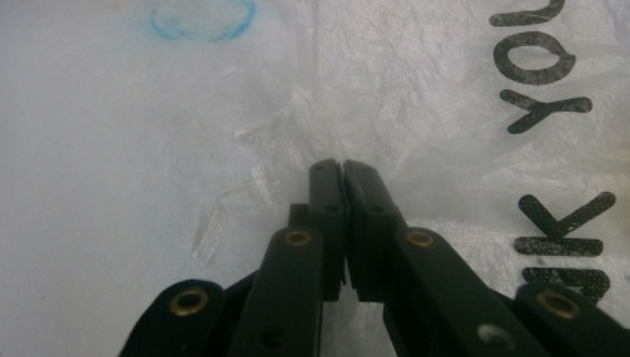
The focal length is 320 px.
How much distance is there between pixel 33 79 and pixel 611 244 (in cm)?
23.0

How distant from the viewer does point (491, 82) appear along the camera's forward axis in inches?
5.38

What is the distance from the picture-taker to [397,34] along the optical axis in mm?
147

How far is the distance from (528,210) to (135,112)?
0.502ft

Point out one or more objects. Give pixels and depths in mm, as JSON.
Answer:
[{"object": "bag", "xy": [416, 89], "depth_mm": 134}]

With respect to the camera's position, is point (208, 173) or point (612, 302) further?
point (208, 173)

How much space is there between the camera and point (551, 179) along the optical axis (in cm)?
11.9

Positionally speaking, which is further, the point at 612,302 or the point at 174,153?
the point at 174,153

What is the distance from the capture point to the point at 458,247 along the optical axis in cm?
10.2

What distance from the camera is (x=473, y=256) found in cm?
9.8

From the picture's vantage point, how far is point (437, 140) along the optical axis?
0.125 metres

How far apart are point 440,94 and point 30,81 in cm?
17.1

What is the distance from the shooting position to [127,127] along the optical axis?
126 millimetres

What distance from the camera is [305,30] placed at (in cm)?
14.7

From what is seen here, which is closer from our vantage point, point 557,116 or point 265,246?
point 265,246

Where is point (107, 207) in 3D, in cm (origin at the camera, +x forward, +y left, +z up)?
(11.3, 7.3, -1.0)

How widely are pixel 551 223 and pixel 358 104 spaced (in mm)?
82

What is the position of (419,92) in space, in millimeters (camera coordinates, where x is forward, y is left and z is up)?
(134, -44, 35)
